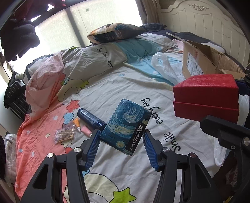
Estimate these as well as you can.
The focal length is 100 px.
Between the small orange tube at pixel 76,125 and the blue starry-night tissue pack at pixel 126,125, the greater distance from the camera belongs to the small orange tube.
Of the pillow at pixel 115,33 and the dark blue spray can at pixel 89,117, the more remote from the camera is the pillow.
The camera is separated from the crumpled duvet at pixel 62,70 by 46.9 cm.
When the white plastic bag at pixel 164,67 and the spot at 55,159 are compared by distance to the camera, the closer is the spot at 55,159.
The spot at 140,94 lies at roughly 34.4 cm from the camera.
